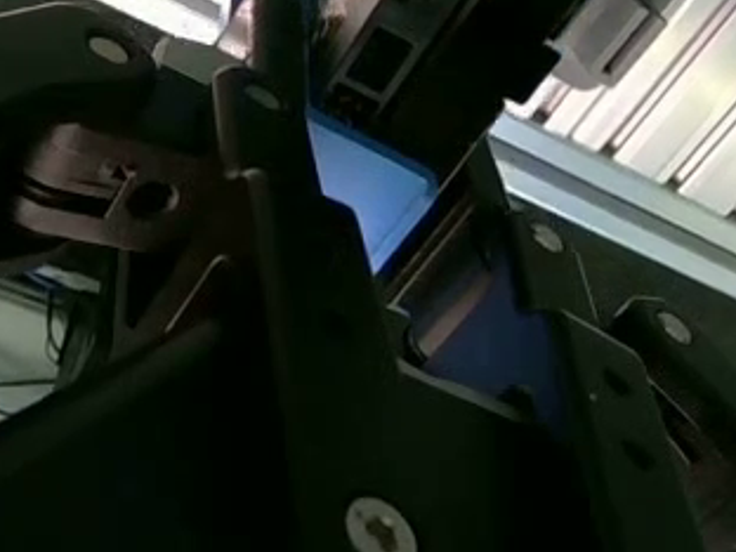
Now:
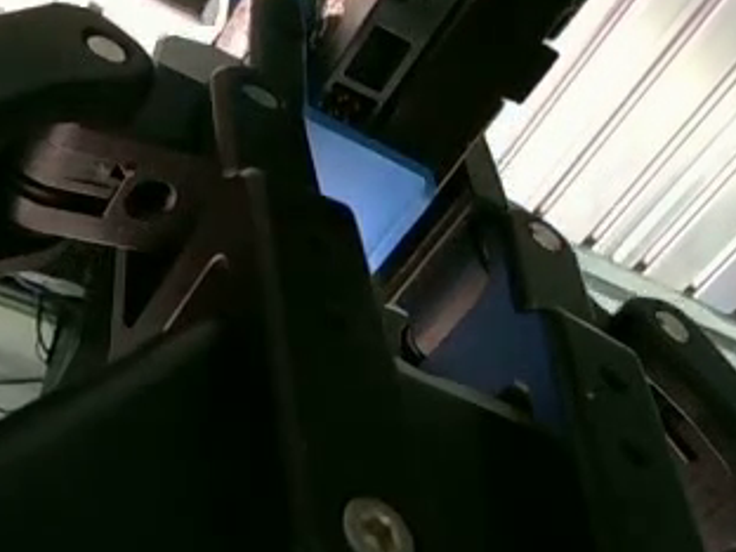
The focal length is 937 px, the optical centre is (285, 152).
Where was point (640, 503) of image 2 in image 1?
on the gripper
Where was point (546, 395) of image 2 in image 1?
on the gripper
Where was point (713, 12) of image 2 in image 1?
out of view
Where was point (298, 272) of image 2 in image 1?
on the gripper
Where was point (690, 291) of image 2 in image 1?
out of view
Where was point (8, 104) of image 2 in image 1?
on the gripper
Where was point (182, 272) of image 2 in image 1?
on the gripper
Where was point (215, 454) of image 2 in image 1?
on the gripper
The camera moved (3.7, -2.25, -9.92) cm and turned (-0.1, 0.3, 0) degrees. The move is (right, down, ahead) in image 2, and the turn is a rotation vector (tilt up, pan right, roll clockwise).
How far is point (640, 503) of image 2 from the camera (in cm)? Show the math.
Match in image 1: it moves with the camera, so can't triangulate
Depth by eye ≈ 8.1 cm
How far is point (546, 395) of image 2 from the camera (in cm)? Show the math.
Match in image 1: it moves with the camera, so can't triangulate
Depth by eye ≈ 9.6 cm
